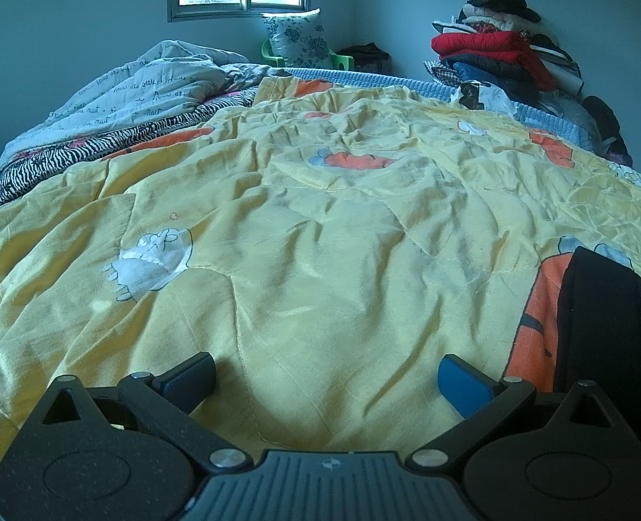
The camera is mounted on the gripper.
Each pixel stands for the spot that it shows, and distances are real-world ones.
The distance of the spot at (241, 300) from the spot at (138, 189) is about 178 mm.
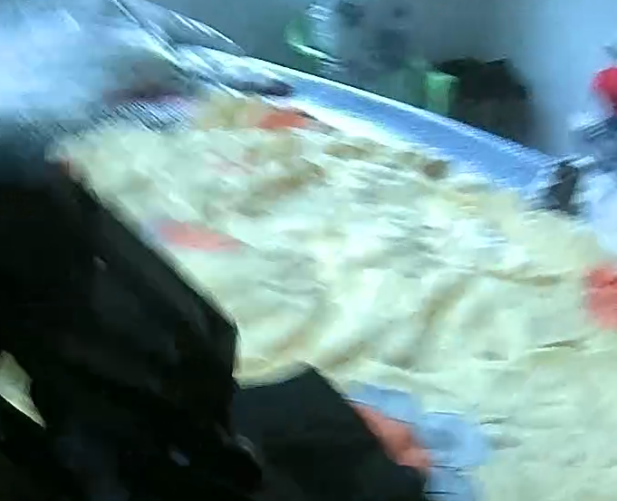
The distance of the spot at (41, 247) from the spot at (28, 463) is about 67 mm.
